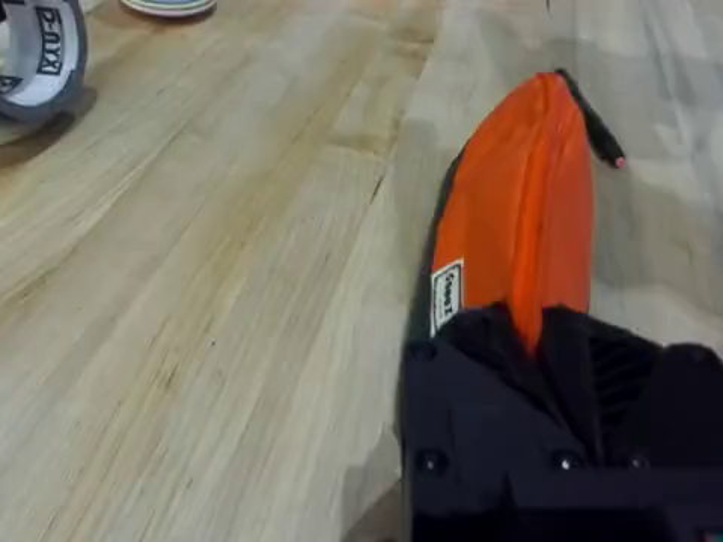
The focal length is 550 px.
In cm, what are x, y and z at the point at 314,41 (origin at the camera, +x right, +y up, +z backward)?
(-4.0, 19.8, -47.8)

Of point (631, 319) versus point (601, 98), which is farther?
point (601, 98)

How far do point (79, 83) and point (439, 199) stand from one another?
0.24 metres

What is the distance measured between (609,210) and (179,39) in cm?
35.7

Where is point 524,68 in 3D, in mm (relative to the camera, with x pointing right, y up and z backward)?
(149, 184, -492)

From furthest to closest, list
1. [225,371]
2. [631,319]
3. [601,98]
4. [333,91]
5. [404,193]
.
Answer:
1. [601,98]
2. [333,91]
3. [404,193]
4. [631,319]
5. [225,371]

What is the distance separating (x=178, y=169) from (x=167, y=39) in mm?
165

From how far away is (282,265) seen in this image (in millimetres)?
304

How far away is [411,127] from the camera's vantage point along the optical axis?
1.343ft

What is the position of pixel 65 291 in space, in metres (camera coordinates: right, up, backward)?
(-0.144, -0.010, -0.278)

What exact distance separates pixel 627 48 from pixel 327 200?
406mm

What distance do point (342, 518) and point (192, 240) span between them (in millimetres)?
171

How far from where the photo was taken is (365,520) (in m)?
0.22

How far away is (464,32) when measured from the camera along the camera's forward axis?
1.729 feet

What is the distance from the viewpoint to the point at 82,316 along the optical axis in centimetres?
26.9

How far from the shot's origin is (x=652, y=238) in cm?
35.6

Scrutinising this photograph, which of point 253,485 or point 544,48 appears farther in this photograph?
point 544,48

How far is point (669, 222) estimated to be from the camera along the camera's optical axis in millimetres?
371

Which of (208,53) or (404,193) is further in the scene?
(208,53)

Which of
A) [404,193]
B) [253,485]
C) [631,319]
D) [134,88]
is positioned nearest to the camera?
[253,485]

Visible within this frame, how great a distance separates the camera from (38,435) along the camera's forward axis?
0.23m

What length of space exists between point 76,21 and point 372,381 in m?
0.28

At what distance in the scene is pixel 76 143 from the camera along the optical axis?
35.2cm
